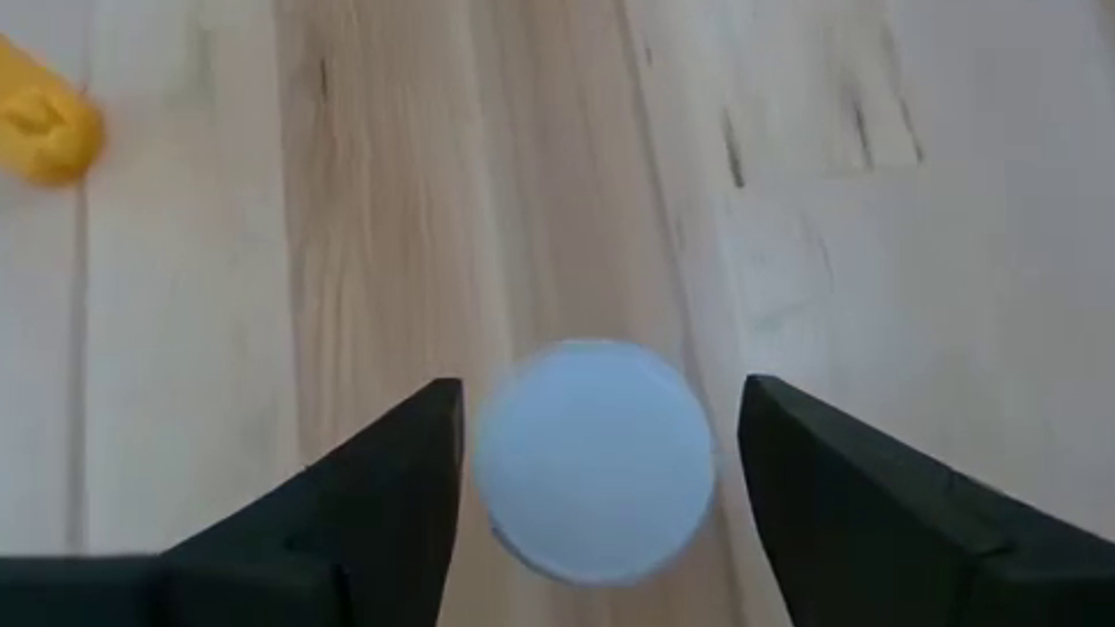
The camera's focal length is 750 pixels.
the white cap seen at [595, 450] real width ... 1.0in.
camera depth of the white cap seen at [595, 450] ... 3.2in.
